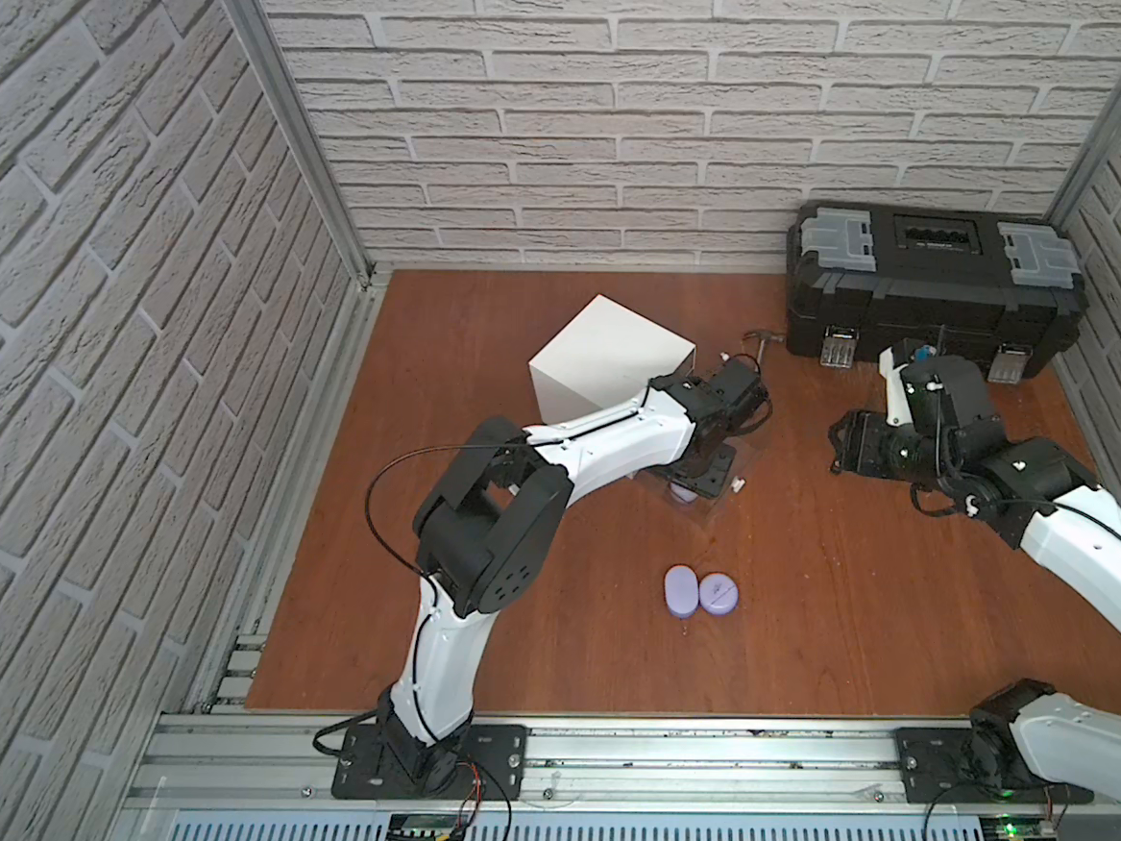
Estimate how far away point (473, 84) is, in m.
0.998
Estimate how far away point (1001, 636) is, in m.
0.847
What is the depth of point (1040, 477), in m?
0.544
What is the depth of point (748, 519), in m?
0.936
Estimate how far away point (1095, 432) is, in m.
1.074
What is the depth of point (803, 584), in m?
0.887
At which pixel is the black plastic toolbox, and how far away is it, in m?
(872, 282), 0.981 m
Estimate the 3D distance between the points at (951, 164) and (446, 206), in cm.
82.5
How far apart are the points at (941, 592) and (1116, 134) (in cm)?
70.9
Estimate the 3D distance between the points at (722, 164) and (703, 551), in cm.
58.7
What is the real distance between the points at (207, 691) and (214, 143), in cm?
66.7
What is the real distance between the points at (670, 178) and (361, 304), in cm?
58.3
